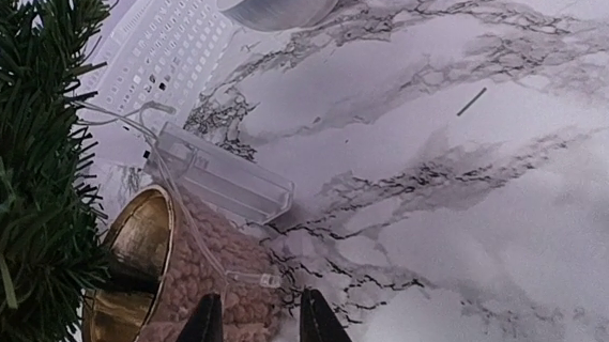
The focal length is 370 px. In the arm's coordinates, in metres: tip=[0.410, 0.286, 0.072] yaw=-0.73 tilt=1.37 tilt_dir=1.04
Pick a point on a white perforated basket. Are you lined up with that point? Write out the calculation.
White perforated basket: at (165, 47)
Spot straight below the gripper: (374, 336)
Gap right in the picture ≈ -0.126 m
Gap up in the picture ≈ 0.287 m
Picture right, in the arm's axes = (cos(yaw), sin(yaw)) = (cos(-0.73), sin(-0.73)) = (0.745, -0.667)
Picture up, in the arm's axes = (-sin(yaw), cos(yaw)) = (0.667, 0.745)
Move = gap right × picture right + gap up × picture up = -0.126 × (0.745, -0.667) + 0.287 × (0.667, 0.745) = (0.098, 0.298) m
Target = tip + move = (0.410, 0.286) + (0.098, 0.298) = (0.508, 0.584) m
Distance to move = √(0.098² + 0.298²) = 0.314 m
Lined up (within 0.02 m)? 0.314 ≥ 0.02, so no
